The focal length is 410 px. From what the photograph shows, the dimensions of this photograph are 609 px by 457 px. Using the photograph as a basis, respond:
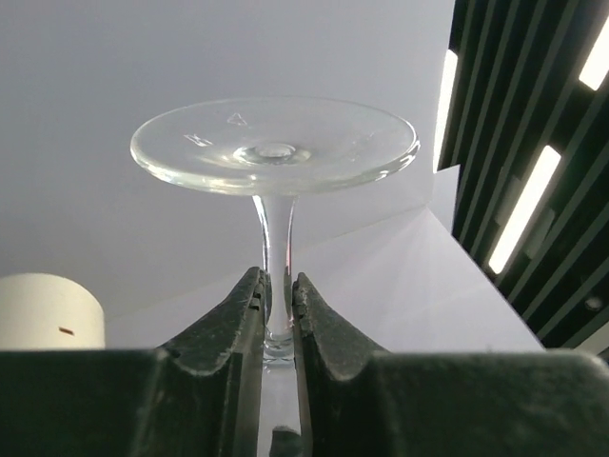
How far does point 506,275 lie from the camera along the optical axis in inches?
110.77

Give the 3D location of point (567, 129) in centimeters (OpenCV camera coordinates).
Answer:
(124.8, -46.8, 200.2)

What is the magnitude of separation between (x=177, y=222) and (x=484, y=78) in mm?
2251

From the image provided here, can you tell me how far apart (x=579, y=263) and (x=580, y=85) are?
911 mm

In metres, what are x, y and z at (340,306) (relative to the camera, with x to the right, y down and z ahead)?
(0.071, 0.156, 0.831)

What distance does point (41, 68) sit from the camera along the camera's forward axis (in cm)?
50.0

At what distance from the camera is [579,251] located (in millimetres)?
2144

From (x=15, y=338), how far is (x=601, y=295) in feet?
8.230

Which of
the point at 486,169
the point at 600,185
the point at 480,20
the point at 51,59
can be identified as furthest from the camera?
the point at 486,169

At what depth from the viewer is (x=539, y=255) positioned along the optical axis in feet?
8.062

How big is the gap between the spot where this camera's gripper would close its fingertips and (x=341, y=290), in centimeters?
71.7

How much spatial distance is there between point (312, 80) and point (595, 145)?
1.815m

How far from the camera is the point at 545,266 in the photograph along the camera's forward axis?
8.023 feet

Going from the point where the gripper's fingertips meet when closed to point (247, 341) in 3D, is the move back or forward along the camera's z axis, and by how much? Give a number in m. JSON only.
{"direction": "back", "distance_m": 0.061}

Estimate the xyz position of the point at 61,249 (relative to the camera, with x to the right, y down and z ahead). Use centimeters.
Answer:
(-44.3, 3.9, 72.4)

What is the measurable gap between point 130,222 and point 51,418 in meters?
0.766

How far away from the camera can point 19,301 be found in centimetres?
58.2

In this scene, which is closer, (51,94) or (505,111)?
(51,94)

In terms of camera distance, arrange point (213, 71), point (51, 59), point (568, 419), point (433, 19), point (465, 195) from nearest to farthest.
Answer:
point (568, 419) → point (51, 59) → point (213, 71) → point (433, 19) → point (465, 195)

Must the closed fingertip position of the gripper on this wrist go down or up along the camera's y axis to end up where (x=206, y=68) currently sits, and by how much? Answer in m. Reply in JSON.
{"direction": "up", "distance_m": 0.245}

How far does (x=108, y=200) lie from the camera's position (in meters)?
0.684

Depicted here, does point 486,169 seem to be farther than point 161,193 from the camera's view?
Yes

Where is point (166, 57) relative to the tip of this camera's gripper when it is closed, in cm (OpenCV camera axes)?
(-17.6, -24.9, 39.6)

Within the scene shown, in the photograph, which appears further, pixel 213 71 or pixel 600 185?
pixel 600 185

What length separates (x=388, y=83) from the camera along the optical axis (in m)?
0.703

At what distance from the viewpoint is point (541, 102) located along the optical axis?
2089mm

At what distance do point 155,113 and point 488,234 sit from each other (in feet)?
8.930
